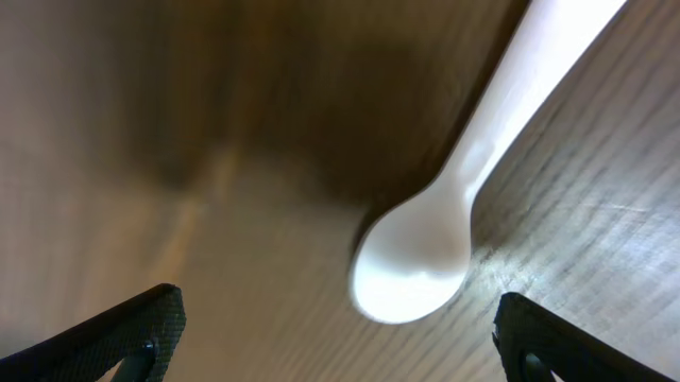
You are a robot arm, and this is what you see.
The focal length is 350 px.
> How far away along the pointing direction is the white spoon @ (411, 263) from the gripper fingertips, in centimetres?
2.0 centimetres
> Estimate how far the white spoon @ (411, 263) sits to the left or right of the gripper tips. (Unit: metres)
Right: 0.024 metres
